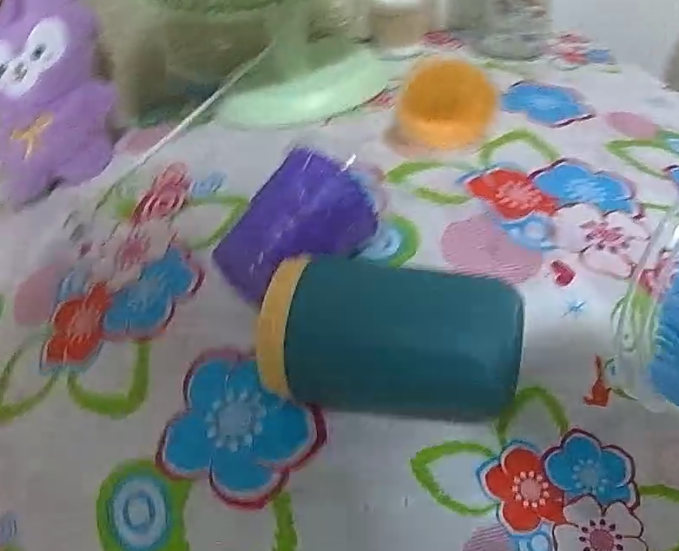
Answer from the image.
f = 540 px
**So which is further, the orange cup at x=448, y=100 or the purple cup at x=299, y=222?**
orange cup

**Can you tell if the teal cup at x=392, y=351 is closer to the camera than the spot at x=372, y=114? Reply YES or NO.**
YES

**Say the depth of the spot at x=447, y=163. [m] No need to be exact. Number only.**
0.39

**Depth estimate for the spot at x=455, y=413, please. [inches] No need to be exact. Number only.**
9

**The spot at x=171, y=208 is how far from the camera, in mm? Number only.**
402

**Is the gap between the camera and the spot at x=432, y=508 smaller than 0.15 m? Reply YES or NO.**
NO

